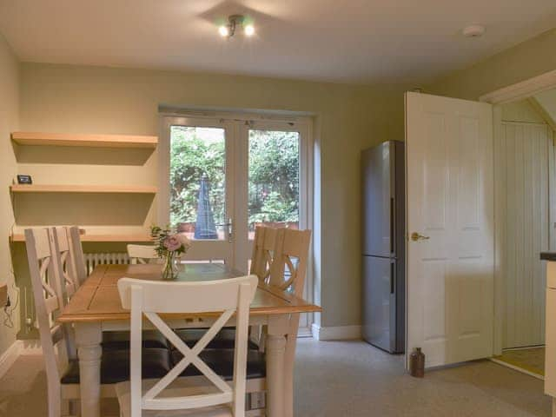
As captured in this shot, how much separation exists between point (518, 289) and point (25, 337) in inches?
166

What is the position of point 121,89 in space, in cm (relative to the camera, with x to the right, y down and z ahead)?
(-135, -103, 417)

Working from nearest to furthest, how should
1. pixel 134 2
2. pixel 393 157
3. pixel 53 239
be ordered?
pixel 53 239, pixel 134 2, pixel 393 157

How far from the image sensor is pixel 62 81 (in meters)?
4.07

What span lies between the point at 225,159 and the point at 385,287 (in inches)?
73.5

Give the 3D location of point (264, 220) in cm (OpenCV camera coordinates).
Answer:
(-13, 11, 465)

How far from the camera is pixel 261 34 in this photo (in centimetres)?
342

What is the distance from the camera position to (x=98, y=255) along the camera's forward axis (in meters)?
4.09

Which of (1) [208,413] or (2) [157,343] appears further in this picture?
(2) [157,343]

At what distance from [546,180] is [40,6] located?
423 centimetres

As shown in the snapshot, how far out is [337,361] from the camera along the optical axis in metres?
3.80

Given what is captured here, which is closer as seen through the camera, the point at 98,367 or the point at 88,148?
the point at 98,367

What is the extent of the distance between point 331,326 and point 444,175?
70.8 inches

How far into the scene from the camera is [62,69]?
4070 mm

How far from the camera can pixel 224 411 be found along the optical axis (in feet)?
5.17

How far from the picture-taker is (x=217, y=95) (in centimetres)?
436

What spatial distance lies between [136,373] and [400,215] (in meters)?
3.06

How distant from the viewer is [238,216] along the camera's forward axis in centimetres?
456

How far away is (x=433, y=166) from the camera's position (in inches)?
142

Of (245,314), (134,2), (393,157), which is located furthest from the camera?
(393,157)

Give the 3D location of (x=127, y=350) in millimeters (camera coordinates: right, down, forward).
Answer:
(-692, 652, 2215)

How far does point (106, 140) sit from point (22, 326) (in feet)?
5.54

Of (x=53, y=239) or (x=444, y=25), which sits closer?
(x=53, y=239)
